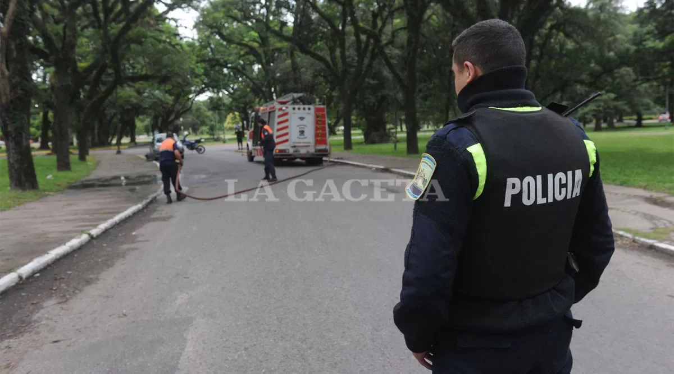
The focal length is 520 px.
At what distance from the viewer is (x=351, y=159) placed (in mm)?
25125

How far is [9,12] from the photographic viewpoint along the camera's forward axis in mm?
13156

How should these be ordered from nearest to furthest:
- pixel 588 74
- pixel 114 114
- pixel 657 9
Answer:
pixel 657 9
pixel 588 74
pixel 114 114

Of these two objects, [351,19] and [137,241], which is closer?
[137,241]

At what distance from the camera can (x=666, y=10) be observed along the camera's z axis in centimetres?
1916

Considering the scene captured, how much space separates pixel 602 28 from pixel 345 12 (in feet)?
42.0

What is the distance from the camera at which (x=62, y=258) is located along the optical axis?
7.58 metres

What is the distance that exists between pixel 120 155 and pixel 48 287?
3659 centimetres

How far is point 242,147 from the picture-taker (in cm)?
4531

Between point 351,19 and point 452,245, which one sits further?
point 351,19

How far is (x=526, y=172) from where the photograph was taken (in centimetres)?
174

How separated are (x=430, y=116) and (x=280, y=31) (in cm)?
1464

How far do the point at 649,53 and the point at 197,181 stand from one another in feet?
88.2

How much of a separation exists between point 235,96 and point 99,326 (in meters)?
61.7

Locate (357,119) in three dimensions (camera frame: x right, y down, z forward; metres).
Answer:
(2.20, -7.24, 55.97)

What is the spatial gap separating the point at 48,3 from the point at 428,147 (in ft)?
79.2

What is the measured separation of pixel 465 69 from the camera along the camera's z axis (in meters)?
1.93

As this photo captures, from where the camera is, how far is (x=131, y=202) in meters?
13.2

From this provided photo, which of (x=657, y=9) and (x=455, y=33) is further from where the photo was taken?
(x=455, y=33)

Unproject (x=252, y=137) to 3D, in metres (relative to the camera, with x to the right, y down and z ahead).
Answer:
(-4.42, -2.62, 27.25)

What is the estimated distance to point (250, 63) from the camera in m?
51.3

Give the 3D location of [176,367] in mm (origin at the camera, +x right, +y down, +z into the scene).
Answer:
(-1194, 1346, 3877)

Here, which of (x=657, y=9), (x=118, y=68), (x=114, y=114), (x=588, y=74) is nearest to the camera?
(x=657, y=9)
